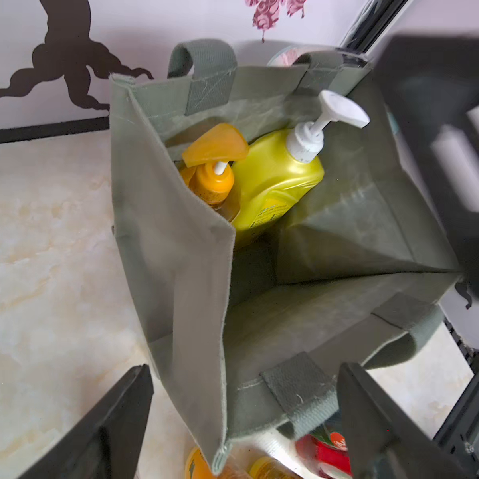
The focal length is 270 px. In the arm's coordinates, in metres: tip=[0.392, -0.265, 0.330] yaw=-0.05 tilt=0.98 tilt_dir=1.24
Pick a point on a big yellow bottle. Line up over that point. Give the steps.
Big yellow bottle: pixel (280, 170)
Spot straight below the gripper: (155, 374)
Offset right in the image ≈ 0.085 m
Offset up in the image ≈ 0.182 m
Image right, in the arm's axes = (cos(yaw), sin(yaw)) = (cos(-0.05), sin(-0.05)) = (0.999, -0.050)
Image up, in the arm's axes = (-sin(yaw), cos(yaw)) = (0.050, 0.999)
Move = offset right × image right + offset up × image up = 0.085 × (0.999, -0.050) + 0.182 × (0.050, 0.999) = (0.094, 0.178) m
Target = tip + move = (0.392, -0.265) + (0.094, 0.178) = (0.486, -0.087) m
Distance to move = √(0.094² + 0.178²) = 0.201 m
Lined up before moving (within 0.02 m)? 0.201 ≥ 0.02, so no
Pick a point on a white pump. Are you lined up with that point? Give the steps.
White pump: pixel (304, 143)
Spot straight below the gripper: (155, 374)
Offset right in the image ≈ 0.095 m
Offset up in the image ≈ 0.194 m
Image right, in the arm's axes = (cos(yaw), sin(yaw)) = (cos(-0.05), sin(-0.05)) = (0.999, -0.050)
Image up, in the arm's axes = (-sin(yaw), cos(yaw)) = (0.050, 0.999)
Move = offset right × image right + offset up × image up = 0.095 × (0.999, -0.050) + 0.194 × (0.050, 0.999) = (0.105, 0.189) m
Target = tip + move = (0.392, -0.265) + (0.105, 0.189) = (0.497, -0.076) m
Distance to move = √(0.105² + 0.189²) = 0.216 m
Lined up (within 0.02 m)? 0.216 ≥ 0.02, so no
